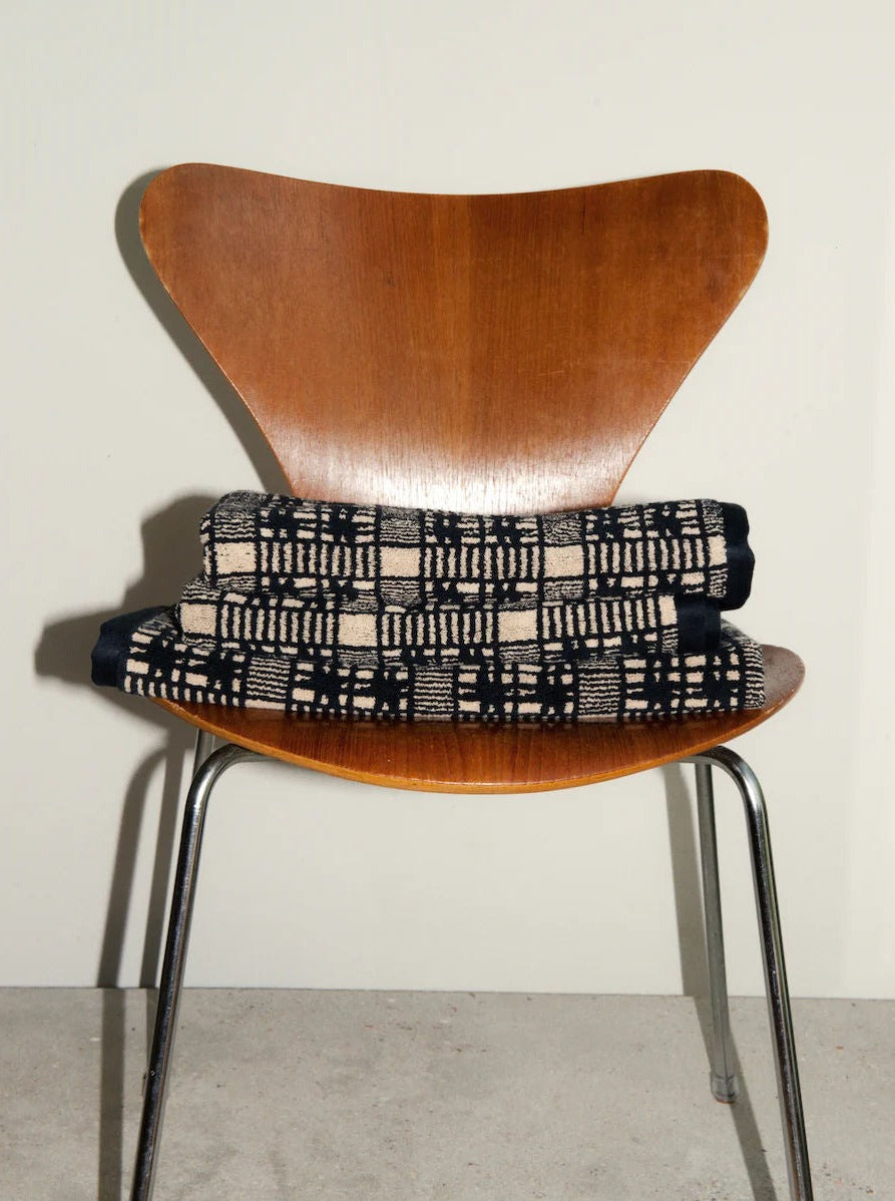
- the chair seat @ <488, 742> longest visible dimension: 40.6 centimetres
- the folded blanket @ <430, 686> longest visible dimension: 44.8 centimetres
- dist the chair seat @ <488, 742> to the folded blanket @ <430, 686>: 6.9 centimetres
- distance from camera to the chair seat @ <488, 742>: 112.8 centimetres
